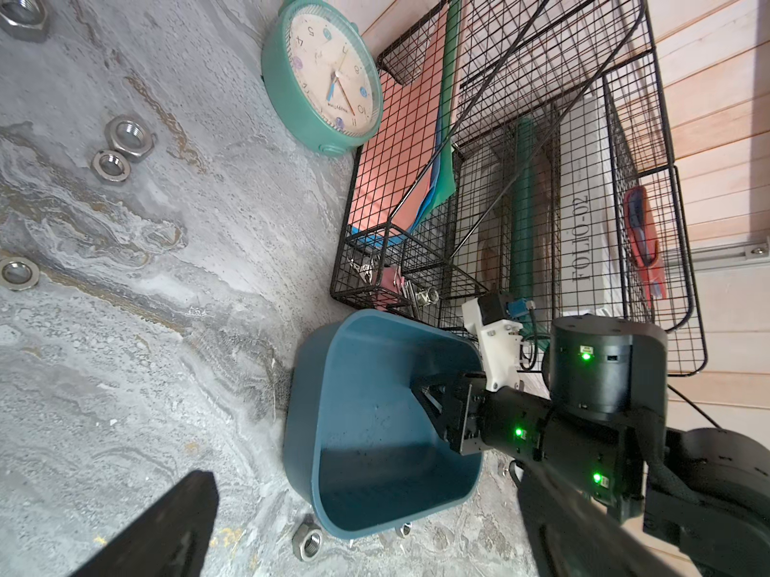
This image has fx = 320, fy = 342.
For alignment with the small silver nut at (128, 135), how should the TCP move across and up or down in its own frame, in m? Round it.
0.16 meters left, 0.08 meters up.
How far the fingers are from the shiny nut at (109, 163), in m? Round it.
0.24 meters.
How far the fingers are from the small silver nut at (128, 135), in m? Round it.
0.24 meters.
